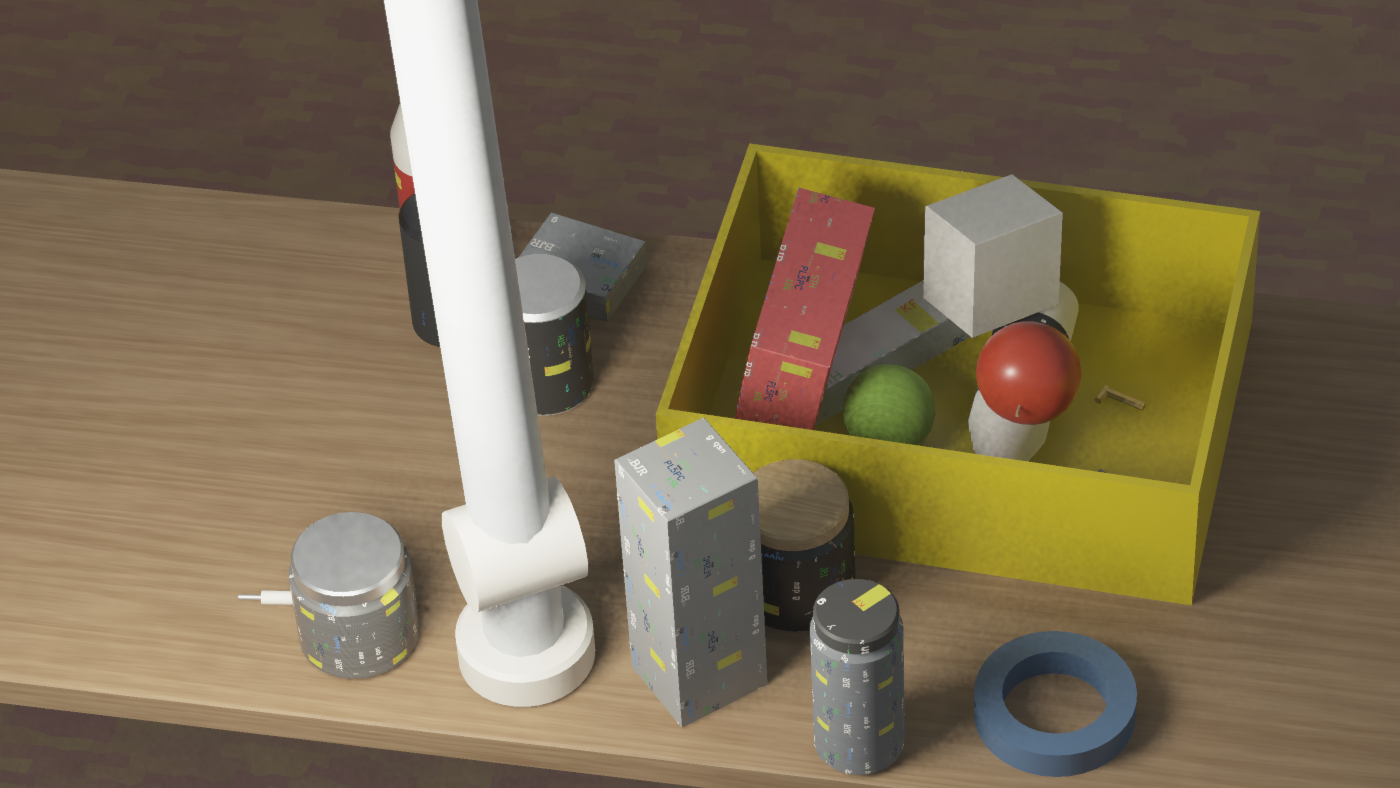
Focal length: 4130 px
Can you tell how far the box at <692, 571> is from the camera?
Answer:
2.86 meters.
Along the viewing direction, how far away is the can at <556, 331>?
Answer:
3.13 meters.
At what distance from the camera does the jar at <802, 539> appear?
Answer:
2.96 meters.
